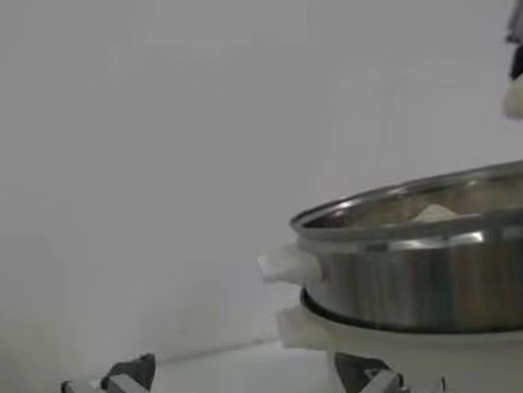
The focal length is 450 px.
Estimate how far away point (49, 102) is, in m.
0.675
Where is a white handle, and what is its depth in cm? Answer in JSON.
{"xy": [290, 264], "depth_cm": 36.0}
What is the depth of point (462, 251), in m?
0.264
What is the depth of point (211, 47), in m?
0.661
